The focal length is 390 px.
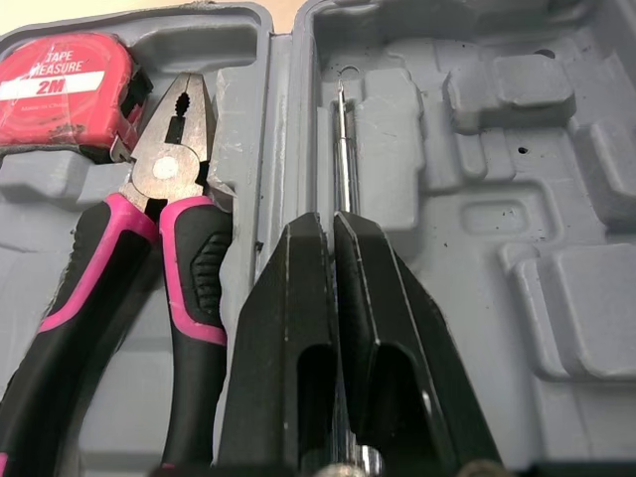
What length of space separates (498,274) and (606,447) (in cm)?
4.5

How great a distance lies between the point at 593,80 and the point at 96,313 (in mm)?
166

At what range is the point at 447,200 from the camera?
11.7 cm

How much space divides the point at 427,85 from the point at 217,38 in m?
0.079

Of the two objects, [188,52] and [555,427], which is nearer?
[555,427]

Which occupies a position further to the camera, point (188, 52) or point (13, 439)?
point (188, 52)

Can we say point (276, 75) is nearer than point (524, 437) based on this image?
No

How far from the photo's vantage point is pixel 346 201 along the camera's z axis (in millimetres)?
106

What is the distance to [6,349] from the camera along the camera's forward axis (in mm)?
107

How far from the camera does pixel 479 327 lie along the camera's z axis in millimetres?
101

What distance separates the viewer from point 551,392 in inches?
3.58

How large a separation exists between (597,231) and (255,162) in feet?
0.319

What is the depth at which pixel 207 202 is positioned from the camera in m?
0.110

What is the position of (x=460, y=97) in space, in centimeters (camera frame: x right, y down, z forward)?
(4.2, -4.2, 11.4)

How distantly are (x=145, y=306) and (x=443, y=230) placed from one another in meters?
0.090

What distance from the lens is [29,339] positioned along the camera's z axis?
4.19 inches

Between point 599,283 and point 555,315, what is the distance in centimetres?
1.2

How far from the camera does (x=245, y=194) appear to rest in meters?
0.108

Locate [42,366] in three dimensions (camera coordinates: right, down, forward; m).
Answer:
(-0.067, 0.031, 0.092)

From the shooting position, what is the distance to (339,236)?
0.097 m

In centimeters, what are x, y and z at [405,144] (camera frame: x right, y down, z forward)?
(2.4, -2.6, 10.8)
